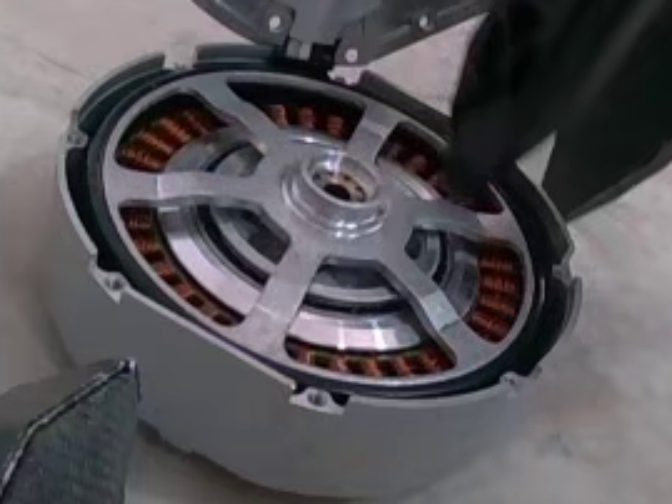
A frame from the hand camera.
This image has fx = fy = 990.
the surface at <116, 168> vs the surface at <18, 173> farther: The surface at <18, 173>
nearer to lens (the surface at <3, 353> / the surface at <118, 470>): The surface at <118, 470>
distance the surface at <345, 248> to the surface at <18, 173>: 71 mm
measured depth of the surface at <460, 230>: 181 mm
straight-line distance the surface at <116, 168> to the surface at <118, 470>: 73 mm
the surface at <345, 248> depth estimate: 165 mm
